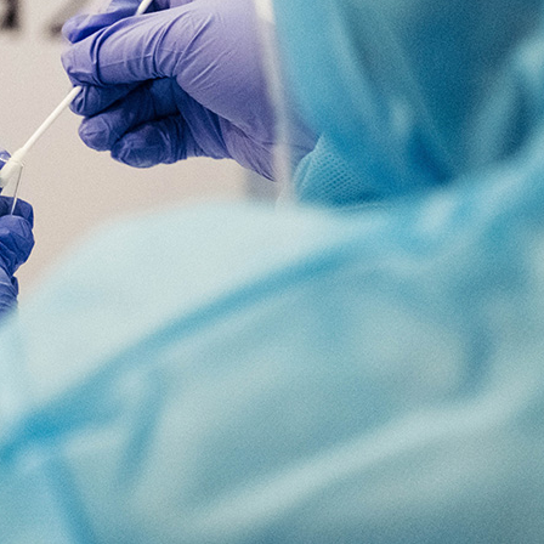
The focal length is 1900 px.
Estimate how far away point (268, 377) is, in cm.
43.9
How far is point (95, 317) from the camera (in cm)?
44.7
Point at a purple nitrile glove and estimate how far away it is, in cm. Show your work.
Pixel: (179, 72)
Edges: (74, 17), (311, 147)
Size in pixels = √((311 − 74)² + (147 − 17)²) = 270 px
Actual size ≈ 11.3 cm
Depth = focal length × actual size / size in pixels = 1900 × 11.3 / 270 = 79.5 cm
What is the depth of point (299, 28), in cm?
47.6
